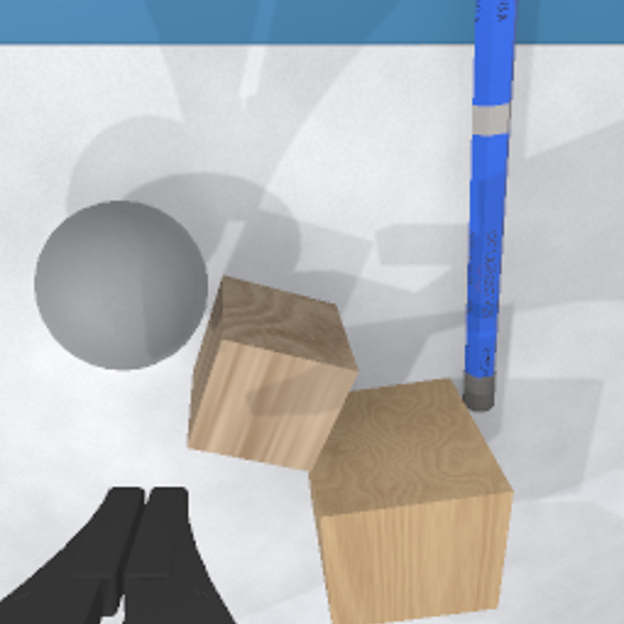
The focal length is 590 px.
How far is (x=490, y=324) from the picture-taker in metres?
0.182

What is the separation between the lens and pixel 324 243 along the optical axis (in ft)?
0.563

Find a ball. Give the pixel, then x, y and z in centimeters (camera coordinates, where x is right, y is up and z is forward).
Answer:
(121, 285), at (-4.2, 0.6, 12.6)

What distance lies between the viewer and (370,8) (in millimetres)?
145

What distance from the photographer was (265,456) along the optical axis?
161 mm

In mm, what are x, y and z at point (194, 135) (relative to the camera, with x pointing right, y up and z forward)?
(-31, 46, 152)

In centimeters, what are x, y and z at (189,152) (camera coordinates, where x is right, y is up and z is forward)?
(-3.3, 4.2, 15.4)

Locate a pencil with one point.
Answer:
(490, 133)

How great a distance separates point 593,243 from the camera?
0.183 metres

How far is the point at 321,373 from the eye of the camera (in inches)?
5.89

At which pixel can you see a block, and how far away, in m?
(409, 507), 0.156 m

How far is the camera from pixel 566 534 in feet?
0.822

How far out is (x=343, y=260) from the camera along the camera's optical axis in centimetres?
17.5
